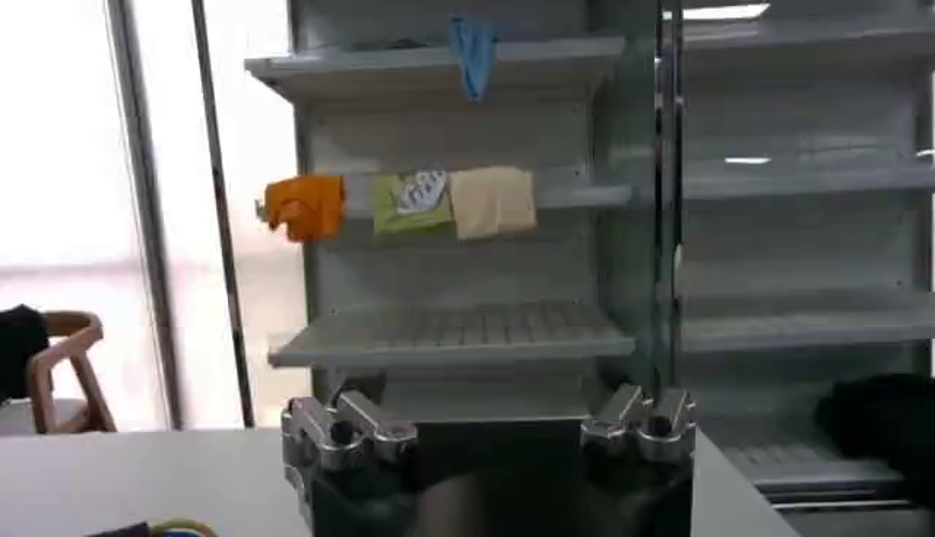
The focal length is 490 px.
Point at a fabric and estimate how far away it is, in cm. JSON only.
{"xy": [491, 190], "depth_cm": 112.7}
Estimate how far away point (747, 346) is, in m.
1.166
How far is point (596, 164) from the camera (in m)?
1.467
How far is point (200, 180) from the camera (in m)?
1.760
